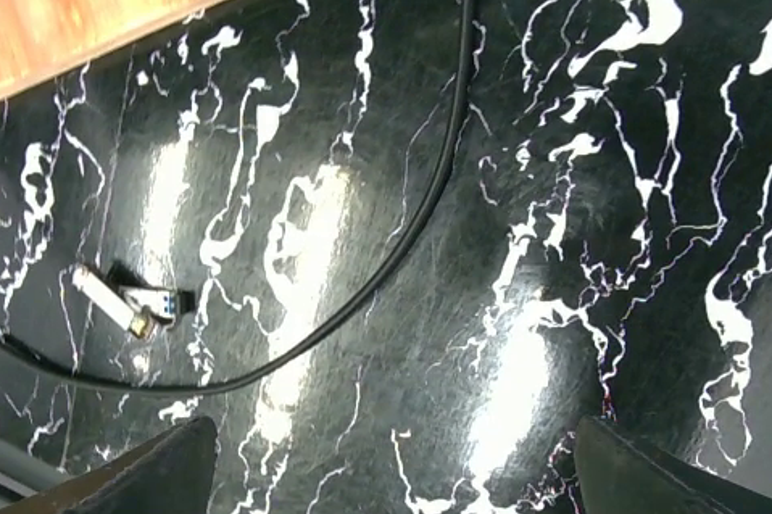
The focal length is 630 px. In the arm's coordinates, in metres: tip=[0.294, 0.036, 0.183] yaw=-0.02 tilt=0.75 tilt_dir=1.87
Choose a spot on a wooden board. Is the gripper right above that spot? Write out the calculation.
Wooden board: pixel (2, 23)
Spot straight below the gripper: (497, 329)
Offset right in the image: about -0.275 m
Offset up in the image: about 0.169 m
Image right, in the arm's axes = (cos(yaw), sin(yaw)) = (cos(-0.02), sin(-0.02)) = (1.000, -0.020)
Image up, in the arm's axes = (-sin(yaw), cos(yaw)) = (0.020, 1.000)
Move = offset right * image right + offset up * image up = -0.275 * (1.000, -0.020) + 0.169 * (0.020, 1.000) = (-0.272, 0.175) m
Target = tip + move = (0.294, 0.036) + (-0.272, 0.175) = (0.022, 0.211) m
Distance to move = sqrt((-0.272)^2 + 0.175^2) = 0.323 m
Lined up (within 0.02 m)? 0.323 >= 0.02, so no
